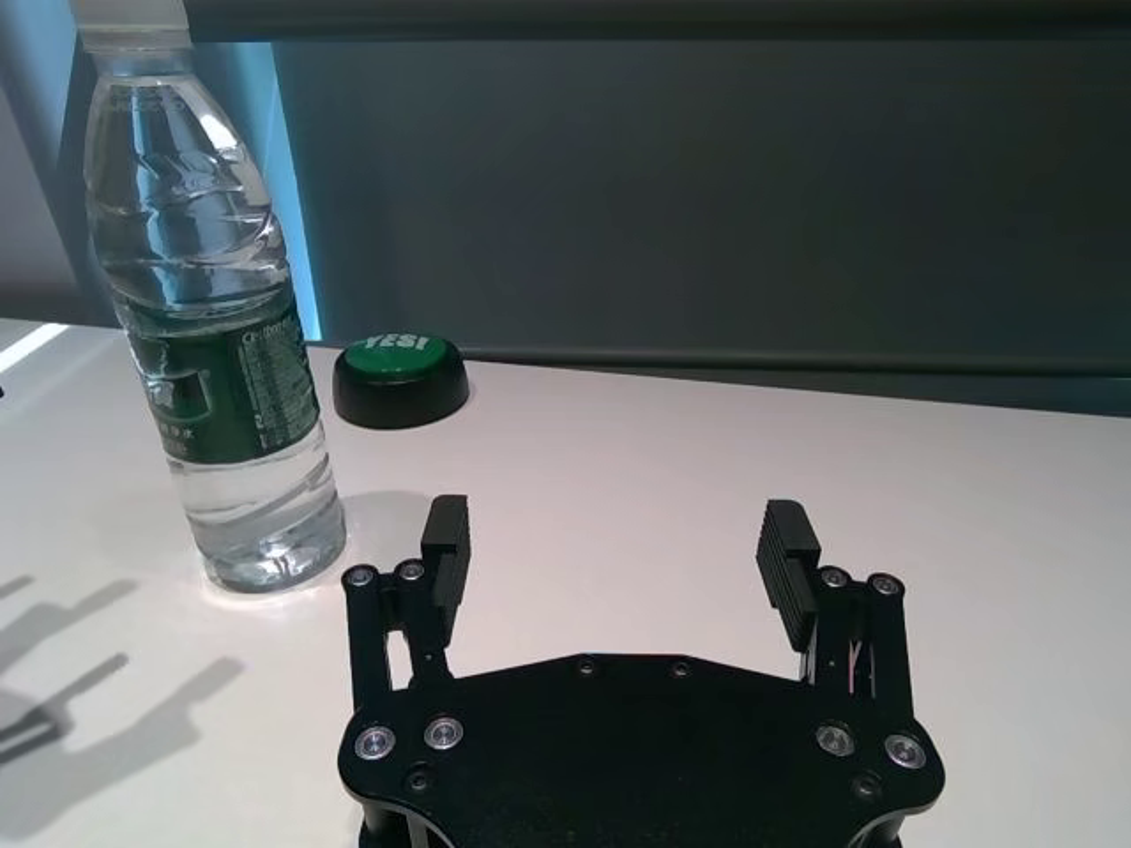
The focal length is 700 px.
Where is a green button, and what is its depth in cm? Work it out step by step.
Location: (394, 354)
Edges: (345, 356), (442, 356)
Size in pixels = 442 - 345 = 97 px
Physical size ≈ 6.0 cm
Depth = focal length · physical size / size in pixels = 700 · 6.0 / 97 = 43.3 cm
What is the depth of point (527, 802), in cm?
9.2
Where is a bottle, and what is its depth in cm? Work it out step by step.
Location: (189, 251)
Edges: (117, 315), (285, 257)
Size in pixels = √((285 - 117)² + (315 - 257)²) = 178 px
Physical size ≈ 6.0 cm
Depth = focal length · physical size / size in pixels = 700 · 6.0 / 178 = 23.6 cm
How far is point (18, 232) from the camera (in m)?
0.593
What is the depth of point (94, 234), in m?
0.230
